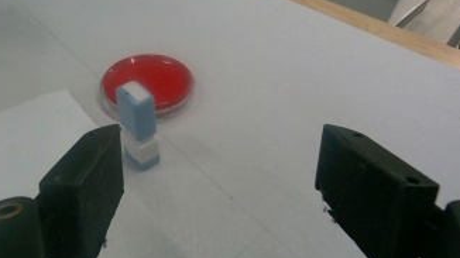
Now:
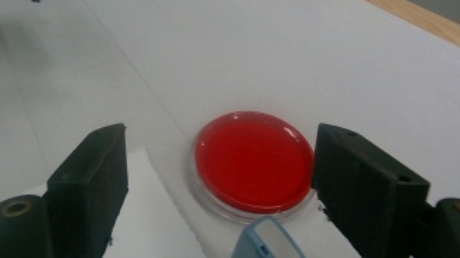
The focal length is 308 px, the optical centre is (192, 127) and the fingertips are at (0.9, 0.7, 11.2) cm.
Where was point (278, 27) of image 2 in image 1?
[180, 6]
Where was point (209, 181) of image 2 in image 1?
[113, 95]
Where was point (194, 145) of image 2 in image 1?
[102, 79]
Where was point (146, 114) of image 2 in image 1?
[68, 69]
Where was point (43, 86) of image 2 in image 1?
out of view
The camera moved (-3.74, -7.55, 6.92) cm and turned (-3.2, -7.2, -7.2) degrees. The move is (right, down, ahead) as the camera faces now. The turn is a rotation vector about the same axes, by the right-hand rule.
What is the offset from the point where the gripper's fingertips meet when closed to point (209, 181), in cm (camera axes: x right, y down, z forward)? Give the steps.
Match in image 1: (113, 95)
Lens distortion: small
With the camera's turn undone = (113, 95) rotated by (3.2, 7.2, 7.2) degrees = (158, 71)
Shift in y = 71 − 181 = -110 px
Pixels from centre = 71 − 127 = -56 px
Depth = (focal length × move down − pixels from centre × move ahead) / shift = (308 × (-7.55) − (-56) × 6.92) / (-110) = (-2325.4 − (-387.52)) / (-110) = -1937.88 / (-110) = 17.6 cm
Right of the camera = (x − centre x) × depth / focal length = (209 − 192) × 17.6 / 308 = 1.0 cm
Down from the camera = (y − centre y) × depth / focal length = (181 − 127) × 17.6 / 308 = 3.1 cm
From the fingertips = (right, down, depth) − fingertips = (1.0, 3.1, 17.6) − (0.9, 0.7, 11.2) = (0.1, 2.4, 6.4) cm
Between the fingers? no
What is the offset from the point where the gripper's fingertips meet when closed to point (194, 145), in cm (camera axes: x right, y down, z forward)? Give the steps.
Match in image 1: (102, 79)
Lens distortion: small
With the camera's turn undone = (102, 79) rotated by (3.2, 7.2, 7.2) degrees = (149, 54)
Shift in y = 54 − 145 = -91 px
Pixels from centre = 54 − 127 = -73 px
Depth = (focal length × move down − pixels from centre × move ahead) / shift = (308 × (-7.55) − (-73) × 6.92) / (-91) = (-2325.4 − (-505.16)) / (-91) = -1820.24 / (-91) = 20.0 cm
Right of the camera = (x − centre x) × depth / focal length = (194 − 192) × 20.0 / 308 = 0.1 cm
Down from the camera = (y − centre y) × depth / focal length = (145 − 127) × 20.0 / 308 = 1.2 cm
From the fingertips = (right, down, depth) − fingertips = (0.1, 1.2, 20.0) − (0.9, 0.7, 11.2) = (-0.8, 0.5, 8.8) cm
Between the fingers? no
